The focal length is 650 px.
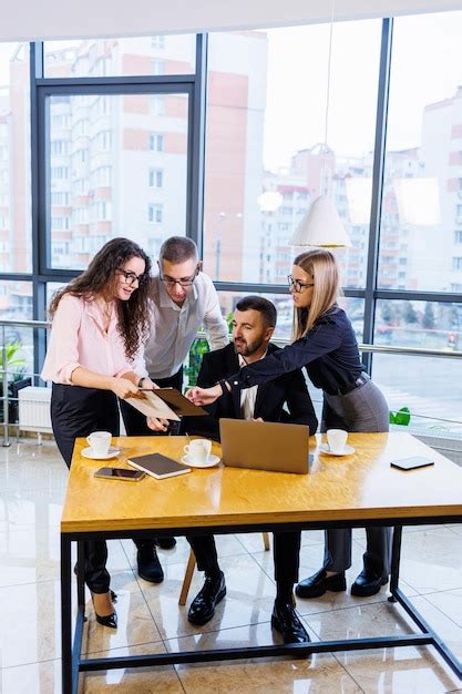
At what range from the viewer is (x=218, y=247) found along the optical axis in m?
5.00

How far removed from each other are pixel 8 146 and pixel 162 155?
4.15 ft

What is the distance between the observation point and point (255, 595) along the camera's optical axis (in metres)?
2.69

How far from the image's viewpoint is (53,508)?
11.8 ft

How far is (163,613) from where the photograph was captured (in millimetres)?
2533

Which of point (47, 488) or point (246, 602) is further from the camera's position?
point (47, 488)

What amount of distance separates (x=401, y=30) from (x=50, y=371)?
11.8ft

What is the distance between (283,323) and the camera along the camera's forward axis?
192 inches

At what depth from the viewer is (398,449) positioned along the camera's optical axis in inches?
91.6

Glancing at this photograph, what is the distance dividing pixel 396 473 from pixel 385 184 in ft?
10.1

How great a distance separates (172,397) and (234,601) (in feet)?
3.52

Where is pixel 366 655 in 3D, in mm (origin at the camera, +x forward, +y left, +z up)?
(2307, -478, -1090)

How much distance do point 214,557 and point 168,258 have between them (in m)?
1.21

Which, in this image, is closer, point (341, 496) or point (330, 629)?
point (341, 496)

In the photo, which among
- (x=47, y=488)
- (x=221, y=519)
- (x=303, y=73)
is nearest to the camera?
(x=221, y=519)

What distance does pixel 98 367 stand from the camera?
2387 mm

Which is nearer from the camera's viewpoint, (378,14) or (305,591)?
(305,591)

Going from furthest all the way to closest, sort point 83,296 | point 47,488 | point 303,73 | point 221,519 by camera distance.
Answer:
point 303,73 > point 47,488 > point 83,296 > point 221,519

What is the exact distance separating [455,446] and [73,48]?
158 inches

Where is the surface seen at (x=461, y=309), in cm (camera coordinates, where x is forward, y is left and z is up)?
(454, -160, 26)

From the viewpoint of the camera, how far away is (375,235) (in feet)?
15.3

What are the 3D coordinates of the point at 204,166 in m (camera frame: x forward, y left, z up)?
(4.95, 0.20, 1.36)

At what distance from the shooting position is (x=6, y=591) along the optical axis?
2.69m
